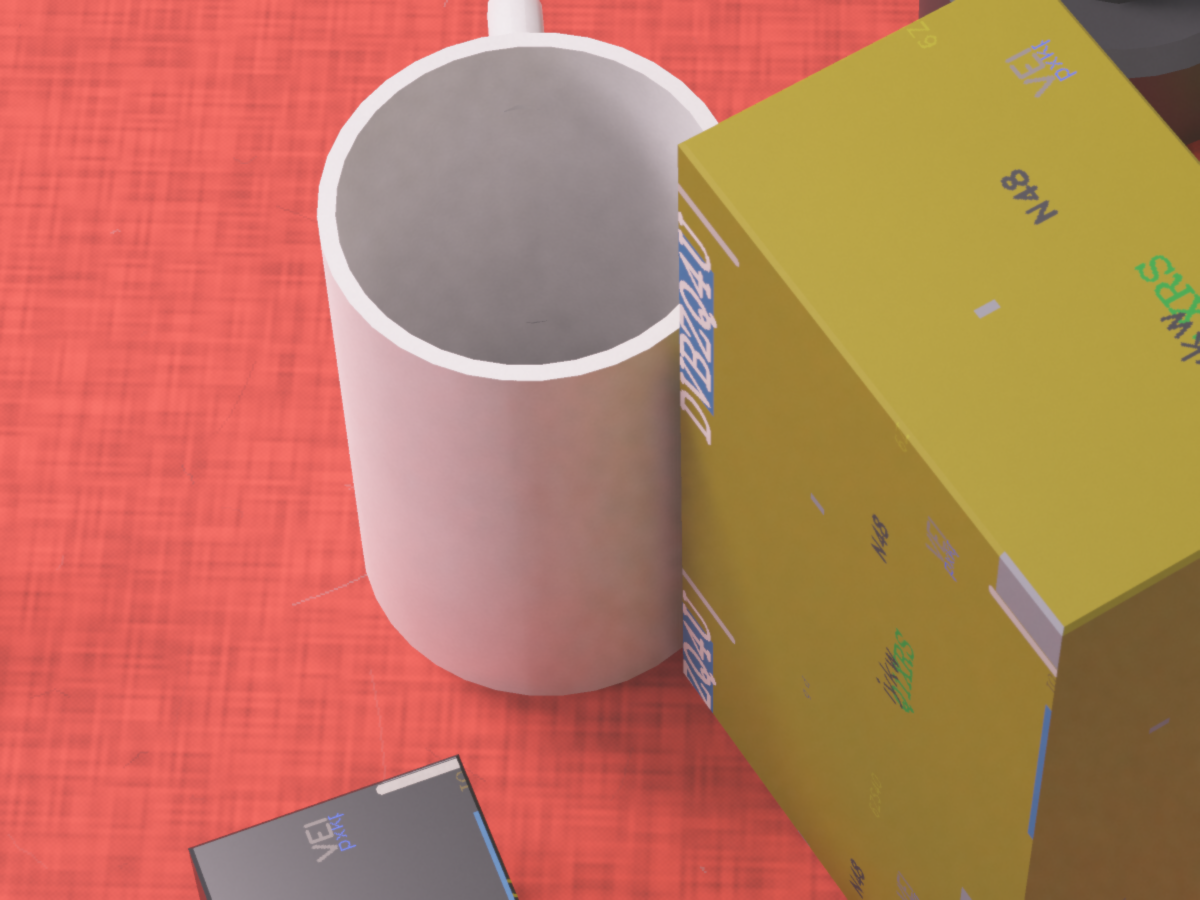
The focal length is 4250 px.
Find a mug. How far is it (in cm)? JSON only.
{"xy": [516, 263], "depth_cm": 78.7}
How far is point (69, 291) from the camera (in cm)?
83.7
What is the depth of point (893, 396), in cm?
62.1
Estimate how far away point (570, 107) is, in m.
0.745
